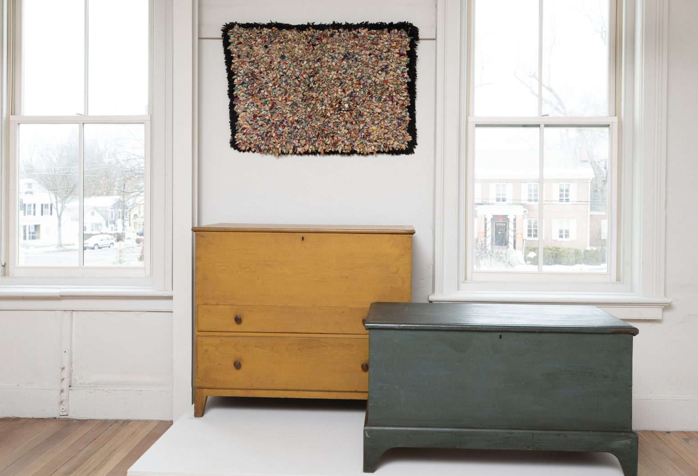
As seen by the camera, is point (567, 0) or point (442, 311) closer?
point (442, 311)

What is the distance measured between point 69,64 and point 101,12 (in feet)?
1.23

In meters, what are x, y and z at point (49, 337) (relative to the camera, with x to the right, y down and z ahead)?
(-1.77, 0.58, 3.45)

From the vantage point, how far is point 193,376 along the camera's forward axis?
11.0 ft

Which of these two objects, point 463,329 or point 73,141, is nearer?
point 463,329

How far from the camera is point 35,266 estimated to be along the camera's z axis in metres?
3.60

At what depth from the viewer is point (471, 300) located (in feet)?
11.1

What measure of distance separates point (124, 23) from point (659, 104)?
10.4 ft

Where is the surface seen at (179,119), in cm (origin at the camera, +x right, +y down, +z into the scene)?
(-95, -67, 325)

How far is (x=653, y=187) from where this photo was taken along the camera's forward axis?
3399 mm

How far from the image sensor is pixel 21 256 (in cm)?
360

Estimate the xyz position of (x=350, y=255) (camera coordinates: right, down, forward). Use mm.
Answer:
(0, 79, 2876)

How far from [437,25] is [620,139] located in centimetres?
126

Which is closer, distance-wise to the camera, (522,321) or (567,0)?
(522,321)

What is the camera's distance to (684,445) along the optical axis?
3.26 m

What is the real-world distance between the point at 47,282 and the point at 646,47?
3.77 m

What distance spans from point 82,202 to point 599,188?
3107mm

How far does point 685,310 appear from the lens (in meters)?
3.46

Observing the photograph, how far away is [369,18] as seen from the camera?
3.36m

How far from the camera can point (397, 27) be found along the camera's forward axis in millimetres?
3333

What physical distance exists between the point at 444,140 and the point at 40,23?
258cm
